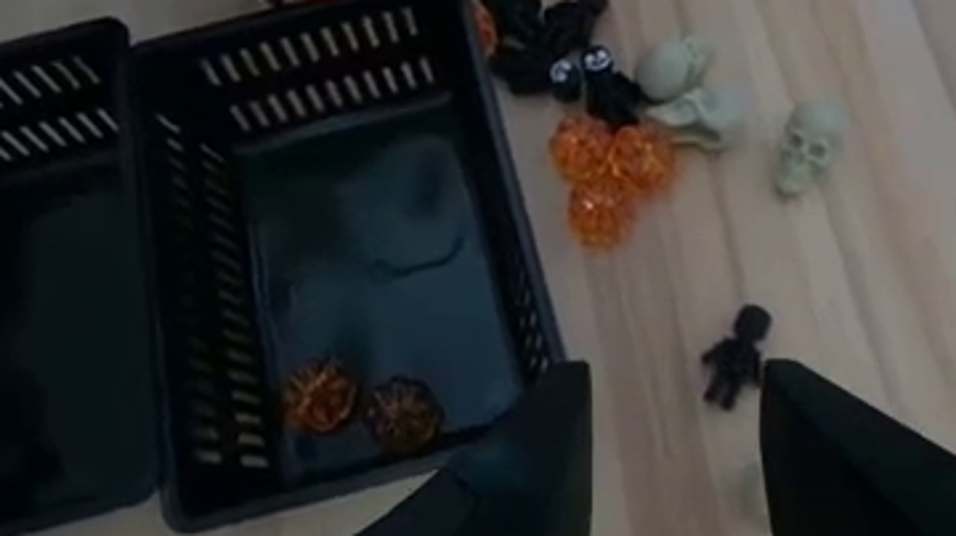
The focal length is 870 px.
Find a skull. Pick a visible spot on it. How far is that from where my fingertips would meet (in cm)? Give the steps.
Where the fingertips would meet: at (672, 400), depth ≈ 10.9 cm
Skull: at (808, 149), depth ≈ 30.3 cm
Forward = object depth - fingertip depth = 30.3 - 10.9 = 19.4 cm
Right of the fingertips ≈ 6.7 cm
Down from the fingertips ≈ -5.5 cm
Straight-line distance = √(forward² + right² + down²) = √(19.4² + 6.7² + (-5.5)²) = 21.2 cm
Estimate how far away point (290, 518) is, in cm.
27.6
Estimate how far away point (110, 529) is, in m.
0.28
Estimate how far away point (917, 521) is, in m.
0.07
